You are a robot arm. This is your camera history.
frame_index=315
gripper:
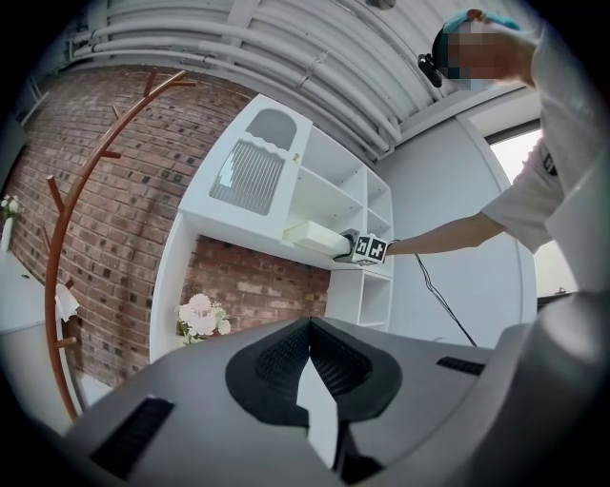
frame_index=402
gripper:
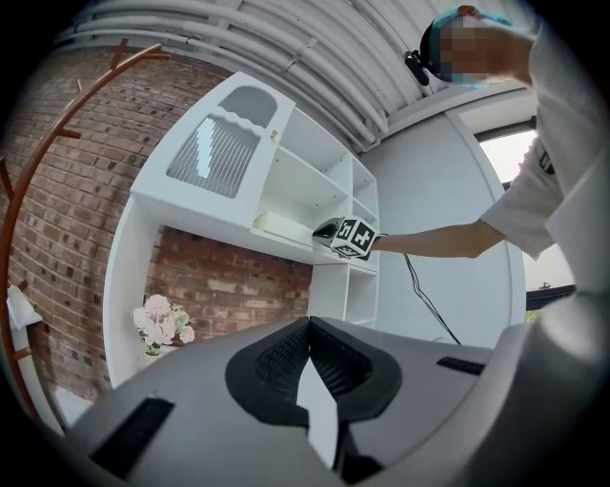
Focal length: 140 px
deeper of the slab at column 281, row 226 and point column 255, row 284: point column 255, row 284
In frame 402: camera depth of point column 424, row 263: 813 millimetres
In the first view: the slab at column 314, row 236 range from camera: 428 millimetres
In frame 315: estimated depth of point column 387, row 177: 1345 millimetres
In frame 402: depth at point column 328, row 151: 745 millimetres
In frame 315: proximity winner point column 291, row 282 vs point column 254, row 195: point column 254, row 195
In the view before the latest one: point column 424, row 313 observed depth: 773 millimetres
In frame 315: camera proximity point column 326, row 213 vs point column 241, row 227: point column 241, row 227
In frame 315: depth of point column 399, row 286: 997 millimetres
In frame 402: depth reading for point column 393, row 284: 948 millimetres
